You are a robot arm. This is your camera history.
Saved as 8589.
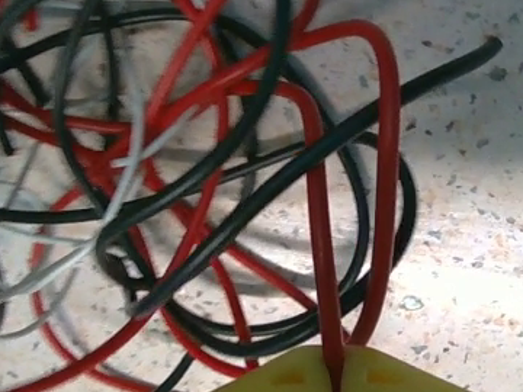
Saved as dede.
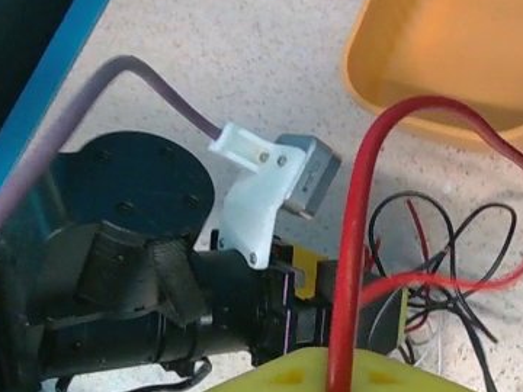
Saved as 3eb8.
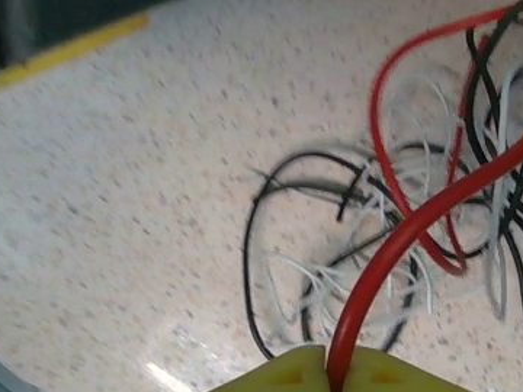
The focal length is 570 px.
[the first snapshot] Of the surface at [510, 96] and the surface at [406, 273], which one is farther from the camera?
The surface at [406, 273].

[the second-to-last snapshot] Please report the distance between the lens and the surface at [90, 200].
8.5 inches.

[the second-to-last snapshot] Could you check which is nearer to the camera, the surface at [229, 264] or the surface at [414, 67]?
The surface at [229, 264].

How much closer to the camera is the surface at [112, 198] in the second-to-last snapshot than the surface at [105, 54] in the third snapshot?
4.0 inches.

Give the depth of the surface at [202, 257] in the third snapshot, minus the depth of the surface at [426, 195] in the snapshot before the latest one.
-5.2 inches.

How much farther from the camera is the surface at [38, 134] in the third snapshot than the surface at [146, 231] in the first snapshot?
6.2 inches.

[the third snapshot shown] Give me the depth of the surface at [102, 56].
12.7 inches.

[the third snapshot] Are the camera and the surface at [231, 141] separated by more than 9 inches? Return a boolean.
True

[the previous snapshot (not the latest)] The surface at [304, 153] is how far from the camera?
11.9 inches.

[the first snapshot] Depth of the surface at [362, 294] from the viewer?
5.4 inches.

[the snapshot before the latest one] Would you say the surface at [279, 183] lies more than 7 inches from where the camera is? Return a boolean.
True

